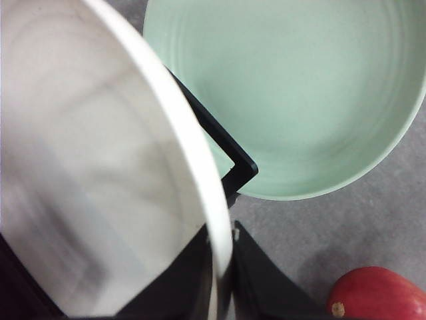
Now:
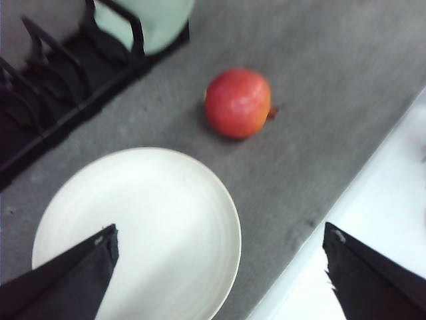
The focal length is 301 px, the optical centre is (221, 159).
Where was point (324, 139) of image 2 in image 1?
out of view
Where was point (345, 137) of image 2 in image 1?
out of view
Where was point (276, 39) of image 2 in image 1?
[402, 164]
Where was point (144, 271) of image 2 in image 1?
out of view
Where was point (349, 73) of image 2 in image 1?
out of view
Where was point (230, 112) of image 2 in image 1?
out of view
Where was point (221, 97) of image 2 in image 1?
out of view
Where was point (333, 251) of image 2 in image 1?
on the gripper
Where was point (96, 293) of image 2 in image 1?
on the gripper
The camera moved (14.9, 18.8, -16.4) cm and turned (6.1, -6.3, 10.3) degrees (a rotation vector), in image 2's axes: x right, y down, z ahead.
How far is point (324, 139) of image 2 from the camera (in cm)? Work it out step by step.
Match in image 1: out of view, so can't triangulate
Depth ≈ 39.8 cm
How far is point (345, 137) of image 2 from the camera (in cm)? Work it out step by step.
Match in image 1: out of view, so can't triangulate
Depth ≈ 40.1 cm
